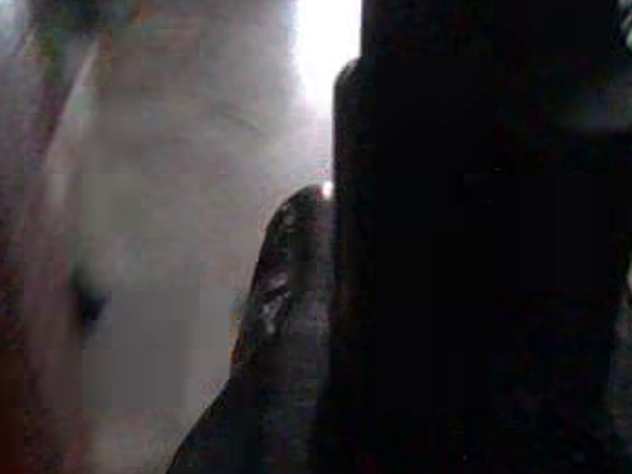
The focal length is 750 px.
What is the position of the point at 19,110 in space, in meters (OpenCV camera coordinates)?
(-0.201, -0.086, 0.531)

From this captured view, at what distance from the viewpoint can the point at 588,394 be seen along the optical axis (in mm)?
59

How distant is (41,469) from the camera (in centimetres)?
59.5

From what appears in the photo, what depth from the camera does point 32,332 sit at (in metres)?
0.531

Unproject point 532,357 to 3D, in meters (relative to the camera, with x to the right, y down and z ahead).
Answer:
(0.016, 0.009, 0.056)

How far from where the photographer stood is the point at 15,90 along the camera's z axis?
52.2 centimetres

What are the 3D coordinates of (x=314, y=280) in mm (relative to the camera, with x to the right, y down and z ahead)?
(0, 5, 77)

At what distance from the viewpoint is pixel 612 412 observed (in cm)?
6.2

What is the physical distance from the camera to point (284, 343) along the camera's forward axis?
0.228 ft

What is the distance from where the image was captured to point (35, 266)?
0.551m

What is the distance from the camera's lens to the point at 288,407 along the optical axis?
0.063 m

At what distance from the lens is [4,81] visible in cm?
49.5
